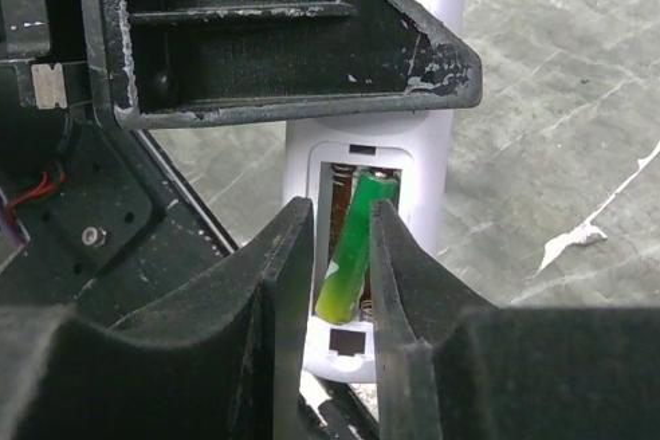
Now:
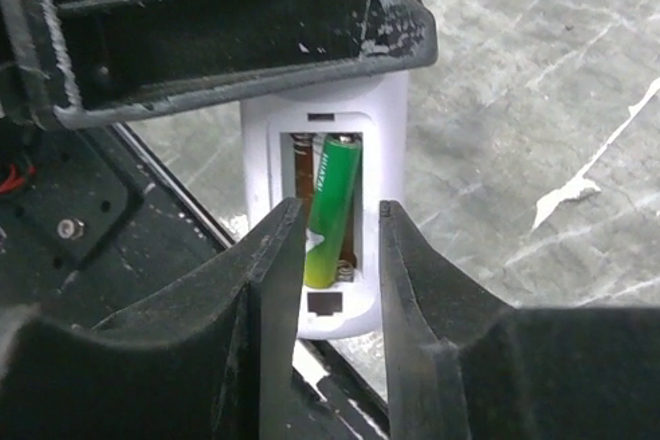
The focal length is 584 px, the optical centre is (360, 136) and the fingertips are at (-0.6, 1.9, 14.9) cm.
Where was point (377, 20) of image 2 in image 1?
[425, 58]
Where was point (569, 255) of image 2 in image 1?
[573, 298]
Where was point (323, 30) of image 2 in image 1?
[372, 62]
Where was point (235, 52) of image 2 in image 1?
[286, 76]
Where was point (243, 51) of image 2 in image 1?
[294, 75]
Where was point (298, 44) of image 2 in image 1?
[346, 74]
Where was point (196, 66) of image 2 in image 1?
[248, 85]
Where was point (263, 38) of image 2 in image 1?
[314, 65]
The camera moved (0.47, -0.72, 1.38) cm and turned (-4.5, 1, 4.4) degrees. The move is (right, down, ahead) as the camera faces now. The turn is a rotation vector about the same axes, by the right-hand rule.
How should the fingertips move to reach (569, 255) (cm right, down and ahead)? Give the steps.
Match in image 1: (573, 298)
Lens distortion: small
Without the rotation = (573, 298) rotated by (4.5, -1, -4.4) degrees = (568, 233)
Parallax in y = 233 - 255 = -22 px
Pixels from centre = 233 - 136 = 97 px
Depth = (focal length · move down - pixels from centre · move ahead) / parallax = (584 · (-0.72) - 97 · 1.38) / (-22) = (-420.48 - 133.86) / (-22) = -554.34 / (-22) = 25.2 cm
Right of the camera = (x - centre x) · depth / focal length = (569 - 360) · 25.2 / 584 = 9.0 cm
Down from the camera = (y - centre y) · depth / focal length = (255 - 136) · 25.2 / 584 = 5.1 cm
Offset = (right, down, depth) - fingertips = (9.0, 5.1, 25.2) - (-0.6, 1.9, 14.9) = (9.6, 3.2, 10.3) cm
Would the fingertips close on that exact spot? no
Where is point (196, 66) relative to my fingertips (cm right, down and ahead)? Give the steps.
Match in image 1: (248, 85)
Lens distortion: small
Without the rotation = (248, 85) rotated by (4.5, -1, -4.4) degrees = (231, 47)
Parallax in x = 231 - 196 = 35 px
Pixels from centre = 231 - 360 = -129 px
Depth = (focal length · move right - pixels from centre · move ahead) / parallax = (584 · 0.47 - (-129) · 1.38) / 35 = (274.48 - (-178.02)) / 35 = 452.5 / 35 = 12.9 cm
Right of the camera = (x - centre x) · depth / focal length = (196 - 360) · 12.9 / 584 = -3.6 cm
Down from the camera = (y - centre y) · depth / focal length = (66 - 136) · 12.9 / 584 = -1.5 cm
Offset = (right, down, depth) - fingertips = (-3.6, -1.5, 12.9) - (-0.6, 1.9, 14.9) = (-3.0, -3.4, -2.0) cm
Would the fingertips close on that exact spot? no
